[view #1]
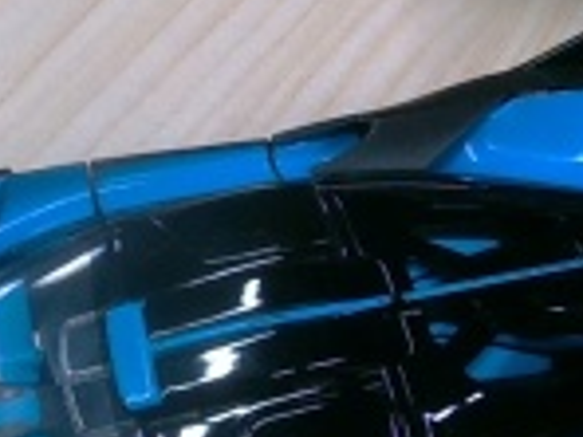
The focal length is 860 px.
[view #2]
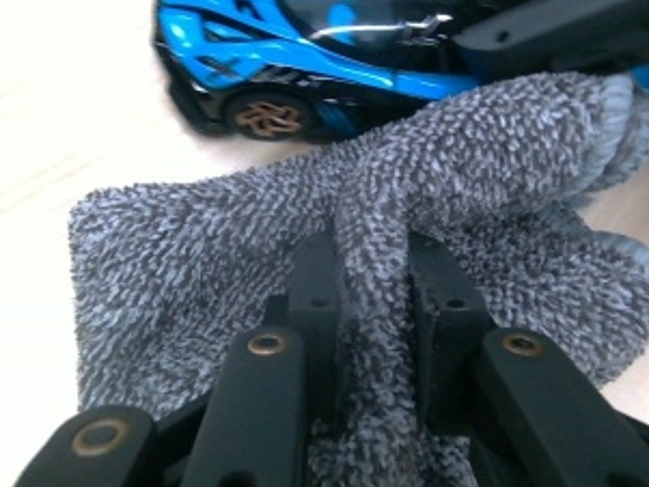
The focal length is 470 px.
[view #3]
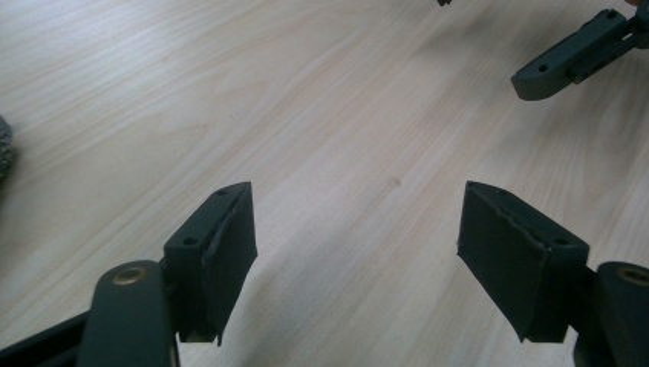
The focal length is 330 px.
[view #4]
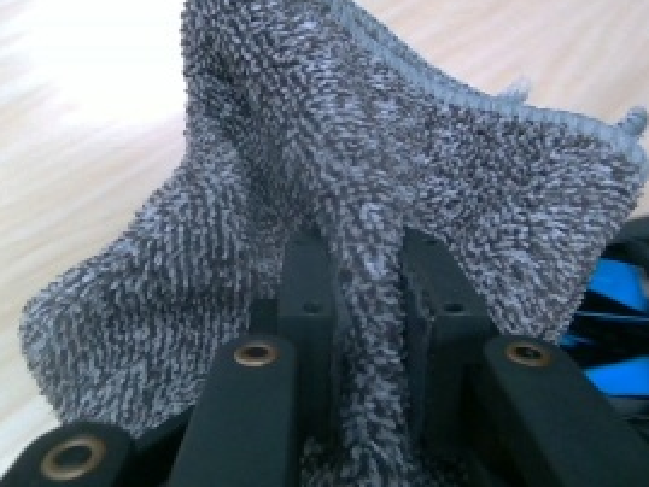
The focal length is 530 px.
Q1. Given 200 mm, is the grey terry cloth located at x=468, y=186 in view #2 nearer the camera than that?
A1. yep

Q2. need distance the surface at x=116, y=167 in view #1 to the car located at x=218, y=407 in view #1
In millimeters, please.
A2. roughly 40 mm

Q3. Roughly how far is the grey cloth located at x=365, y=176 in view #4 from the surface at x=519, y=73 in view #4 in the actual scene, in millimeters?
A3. roughly 227 mm

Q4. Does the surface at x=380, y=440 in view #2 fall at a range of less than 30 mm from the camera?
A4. nope

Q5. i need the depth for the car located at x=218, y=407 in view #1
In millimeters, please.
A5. roughly 87 mm

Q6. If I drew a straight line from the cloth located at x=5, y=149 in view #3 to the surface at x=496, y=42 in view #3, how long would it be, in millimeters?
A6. roughly 274 mm

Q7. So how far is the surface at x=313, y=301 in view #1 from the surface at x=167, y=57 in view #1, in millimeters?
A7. roughly 74 mm

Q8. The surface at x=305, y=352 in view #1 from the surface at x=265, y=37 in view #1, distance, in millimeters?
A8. roughly 82 mm

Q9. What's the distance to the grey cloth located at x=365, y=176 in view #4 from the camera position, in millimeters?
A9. roughly 99 mm

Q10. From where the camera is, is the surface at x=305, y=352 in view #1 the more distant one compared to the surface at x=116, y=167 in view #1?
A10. nope

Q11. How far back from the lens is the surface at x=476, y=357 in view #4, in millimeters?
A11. roughly 75 mm

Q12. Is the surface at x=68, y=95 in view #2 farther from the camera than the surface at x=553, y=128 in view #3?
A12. nope

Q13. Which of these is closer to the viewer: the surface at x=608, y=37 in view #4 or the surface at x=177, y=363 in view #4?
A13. the surface at x=177, y=363 in view #4

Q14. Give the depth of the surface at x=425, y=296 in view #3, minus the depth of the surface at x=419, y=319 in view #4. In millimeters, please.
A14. 51 mm

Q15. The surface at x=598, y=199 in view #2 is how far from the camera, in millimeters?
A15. roughly 149 mm

